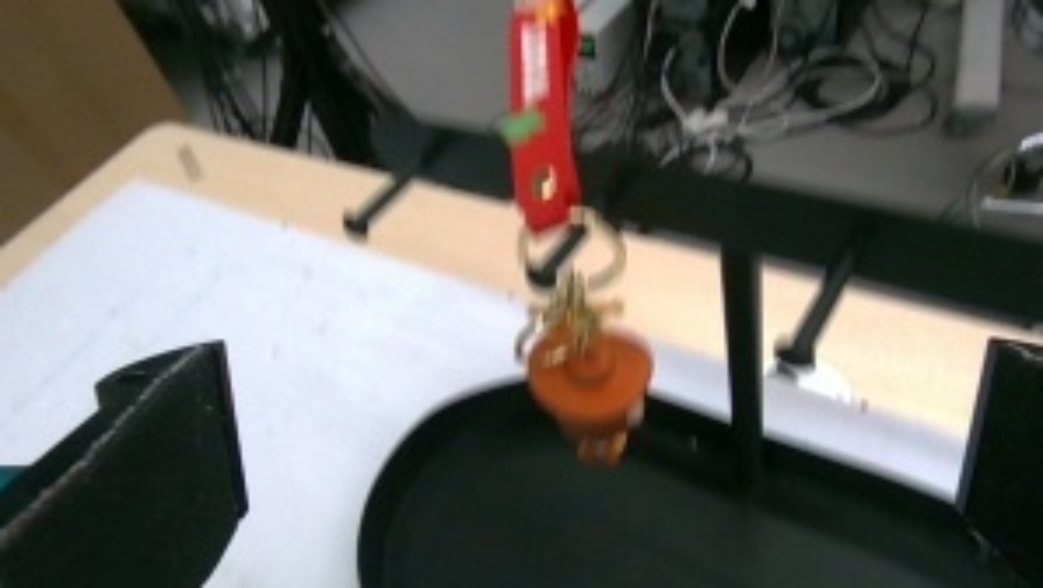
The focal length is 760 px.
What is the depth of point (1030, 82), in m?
1.41
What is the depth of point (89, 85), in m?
1.79
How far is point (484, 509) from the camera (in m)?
0.36
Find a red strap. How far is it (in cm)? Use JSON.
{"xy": [547, 19], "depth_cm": 22.7}
